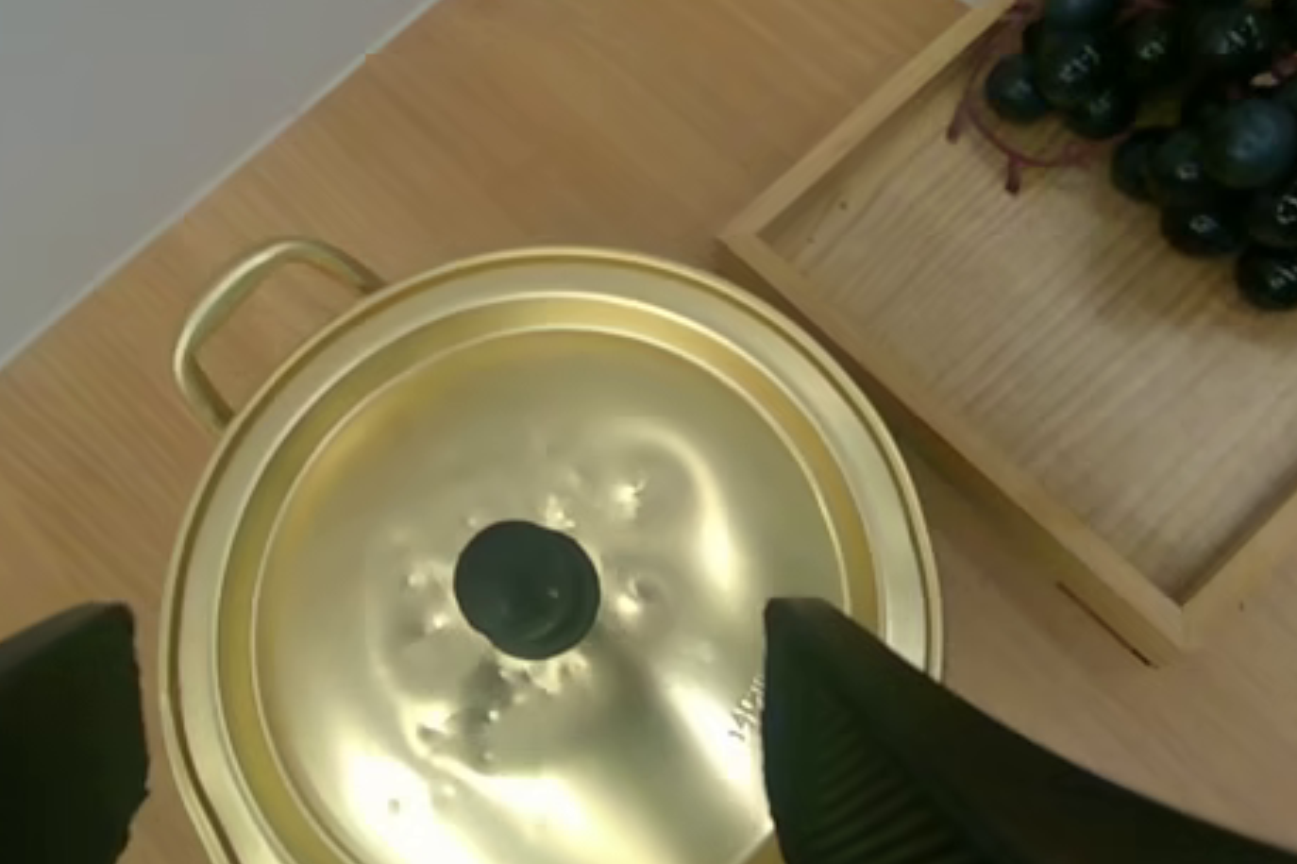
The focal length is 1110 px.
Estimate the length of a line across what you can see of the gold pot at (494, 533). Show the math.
Actual size ≈ 16.8 cm
Opposite edges: (165, 637), (938, 660)
Size in pixels = √((938 − 165)² + (660 − 637)²) = 773 px
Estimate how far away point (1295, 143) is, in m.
0.258
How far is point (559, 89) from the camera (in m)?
0.373
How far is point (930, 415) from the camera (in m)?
0.290
